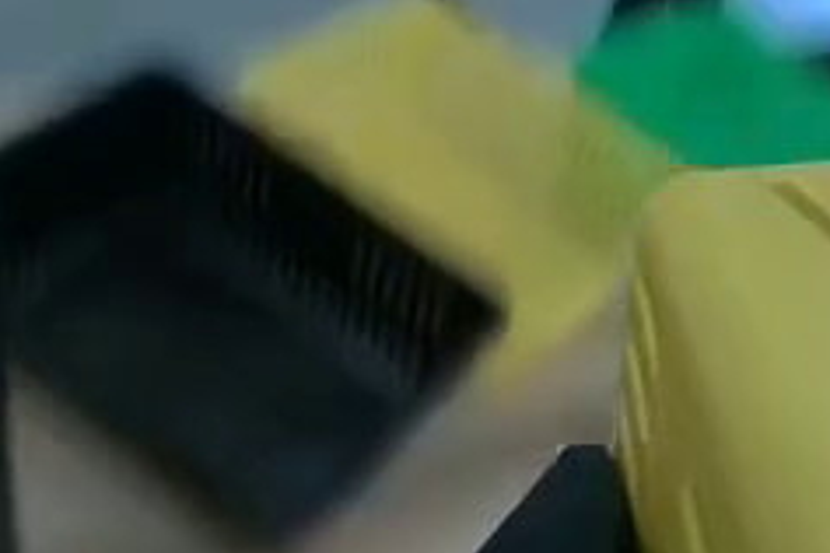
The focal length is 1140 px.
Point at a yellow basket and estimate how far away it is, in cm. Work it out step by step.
Location: (450, 131)
Edges: (348, 15), (605, 302)
Apparent span = sqrt((605 - 348)**2 + (302 - 15)**2) = 385 px
Physical span ~ 15.8 cm
Distance from the camera = focal length * physical span / apparent span = 1140 * 15.8 / 385 = 46.8 cm
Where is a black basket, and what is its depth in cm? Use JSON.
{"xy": [138, 257], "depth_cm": 40.7}
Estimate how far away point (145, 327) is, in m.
0.39
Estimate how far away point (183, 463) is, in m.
0.36
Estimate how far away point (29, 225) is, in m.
0.38
